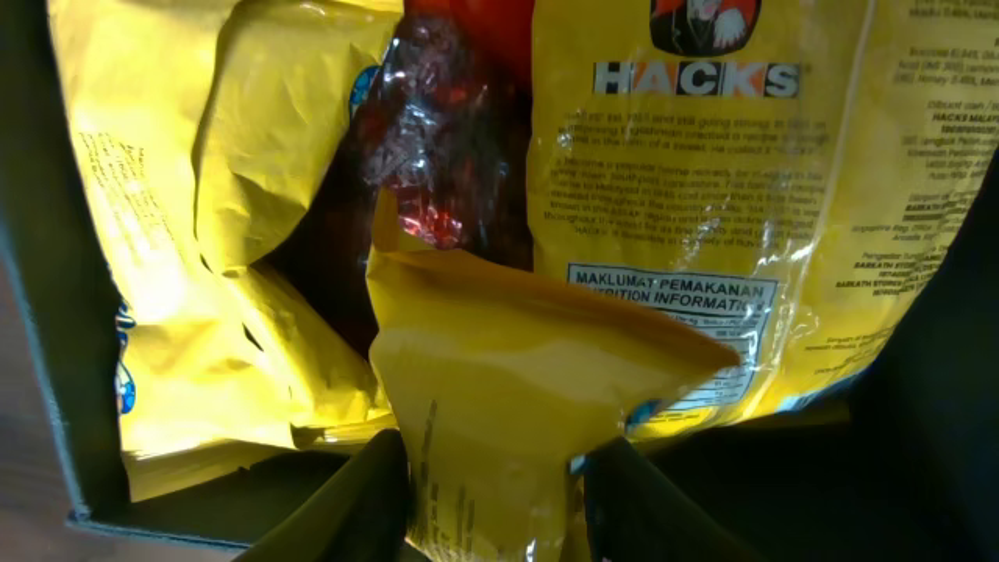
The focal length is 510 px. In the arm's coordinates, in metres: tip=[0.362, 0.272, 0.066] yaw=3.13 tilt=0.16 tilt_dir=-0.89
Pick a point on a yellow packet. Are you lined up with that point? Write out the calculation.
Yellow packet: pixel (765, 142)
Where the gripper would land: (493, 464)
Offset right in the image ≈ 0.045 m
Offset up in the image ≈ 0.059 m
Image right, in the arm's axes = (cos(yaw), sin(yaw)) = (cos(3.13), sin(3.13)) = (-1.000, 0.012)
Image up, in the arm's axes = (-sin(yaw), cos(yaw)) = (-0.012, -1.000)
Move = offset right × image right + offset up × image up = 0.045 × (-1.000, 0.012) + 0.059 × (-0.012, -1.000) = (-0.046, -0.058) m
Goal = tip + move = (0.362, 0.272) + (-0.046, -0.058) = (0.316, 0.214) m
Distance to move = √((-0.046)² + (-0.058)²) = 0.074 m
Lined up (within 0.02 m)? 0.074 ≥ 0.02, so no
